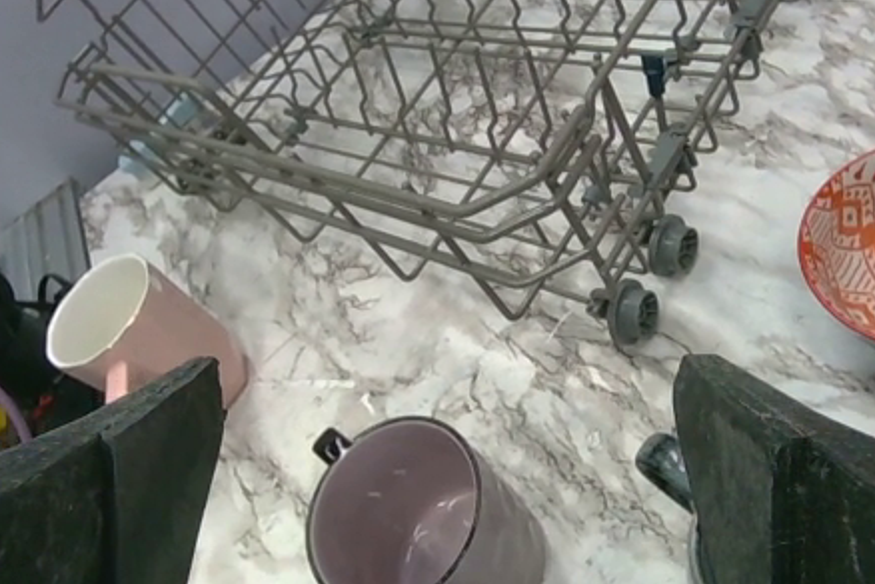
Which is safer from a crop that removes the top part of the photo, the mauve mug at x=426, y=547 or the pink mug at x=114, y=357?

the mauve mug

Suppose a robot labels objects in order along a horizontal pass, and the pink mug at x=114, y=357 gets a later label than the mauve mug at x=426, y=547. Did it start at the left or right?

right

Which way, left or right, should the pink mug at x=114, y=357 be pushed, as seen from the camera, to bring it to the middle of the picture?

right

